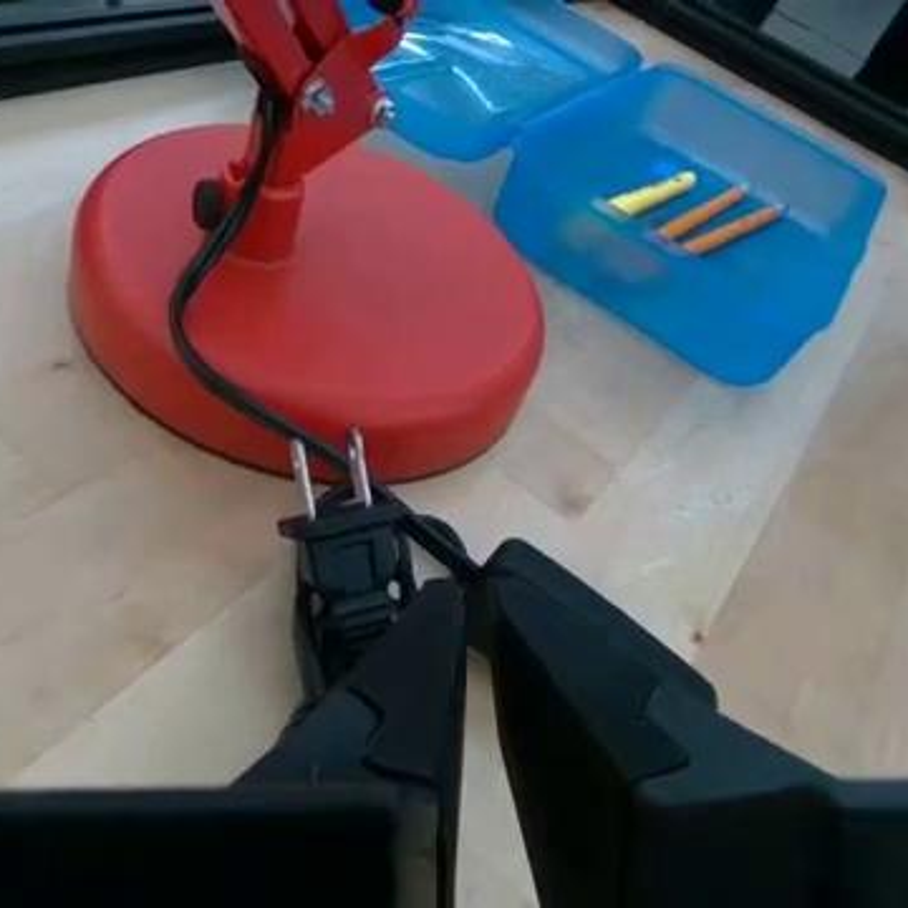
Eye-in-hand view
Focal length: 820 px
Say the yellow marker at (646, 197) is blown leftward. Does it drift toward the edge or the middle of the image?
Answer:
the middle
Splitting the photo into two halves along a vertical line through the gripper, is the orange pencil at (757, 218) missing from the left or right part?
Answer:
left
